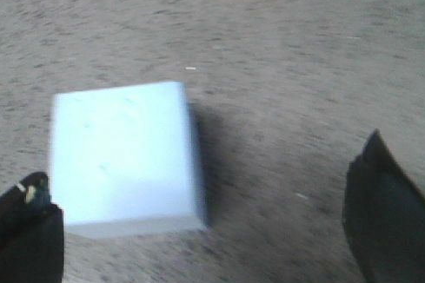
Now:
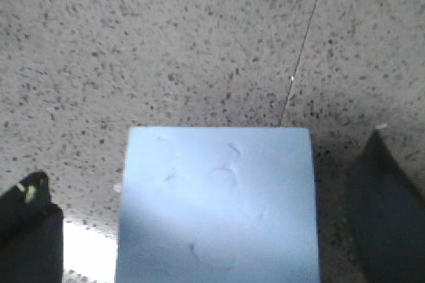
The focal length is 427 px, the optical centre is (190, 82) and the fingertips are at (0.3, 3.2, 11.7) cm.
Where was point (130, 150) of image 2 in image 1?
[58, 110]
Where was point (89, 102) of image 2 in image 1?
[35, 103]
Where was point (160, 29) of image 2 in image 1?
[88, 42]
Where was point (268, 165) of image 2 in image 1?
[152, 107]
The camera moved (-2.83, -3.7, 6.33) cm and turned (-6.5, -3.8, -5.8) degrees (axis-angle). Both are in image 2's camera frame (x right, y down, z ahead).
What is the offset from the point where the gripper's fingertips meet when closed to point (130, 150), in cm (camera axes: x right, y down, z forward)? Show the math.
In image 1: (58, 110)
Lens distortion: small
Without the rotation = (58, 110) rotated by (6.5, 3.8, 5.8) degrees = (89, 50)
Shift in y = 50 - 150 = -100 px
Pixels from centre = 50 - 82 = -32 px
Depth = (focal length · move down - pixels from centre · move ahead) / shift = (427 · (-3.7) - (-32) · 6.33) / (-100) = (-1579.9 - (-202.56)) / (-100) = -1377.34 / (-100) = 13.8 cm
Right of the camera = (x - centre x) · depth / focal length = (130 - 190) · 13.8 / 427 = -1.9 cm
Down from the camera = (y - centre y) · depth / focal length = (150 - 82) · 13.8 / 427 = 2.2 cm
From the fingertips = (right, down, depth) - fingertips = (-1.9, 2.2, 13.8) - (0.3, 3.2, 11.7) = (-2.2, -1.0, 2.1) cm
Between the fingers? no
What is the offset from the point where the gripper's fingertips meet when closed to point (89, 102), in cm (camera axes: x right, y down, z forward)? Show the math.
In image 1: (35, 103)
Lens distortion: small
Without the rotation = (35, 103) rotated by (6.5, 3.8, 5.8) degrees = (67, 41)
Shift in y = 41 - 102 = -61 px
Pixels from centre = 41 - 82 = -41 px
Depth = (focal length · move down - pixels from centre · move ahead) / shift = (427 · (-3.7) - (-41) · 6.33) / (-61) = (-1579.9 - (-259.53)) / (-61) = -1320.37 / (-61) = 21.6 cm
Right of the camera = (x - centre x) · depth / focal length = (89 - 190) · 21.6 / 427 = -5.1 cm
Down from the camera = (y - centre y) · depth / focal length = (102 - 82) · 21.6 / 427 = 1.0 cm
From the fingertips = (right, down, depth) - fingertips = (-5.1, 1.0, 21.6) - (0.3, 3.2, 11.7) = (-5.4, -2.2, 9.9) cm
Between the fingers? no
